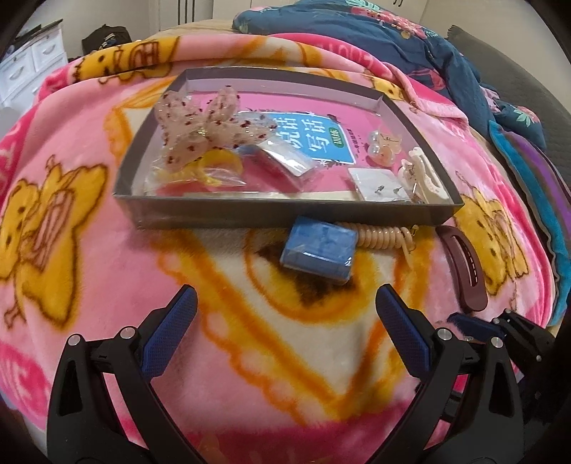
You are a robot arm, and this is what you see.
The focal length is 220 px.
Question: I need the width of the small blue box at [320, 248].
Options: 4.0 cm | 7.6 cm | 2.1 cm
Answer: 4.0 cm

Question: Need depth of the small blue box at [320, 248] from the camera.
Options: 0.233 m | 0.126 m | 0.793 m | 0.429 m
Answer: 0.126 m

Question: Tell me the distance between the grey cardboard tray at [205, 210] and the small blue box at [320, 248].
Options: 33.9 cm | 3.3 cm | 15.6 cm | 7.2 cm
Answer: 7.2 cm

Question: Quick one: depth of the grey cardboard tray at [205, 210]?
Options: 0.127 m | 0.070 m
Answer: 0.127 m

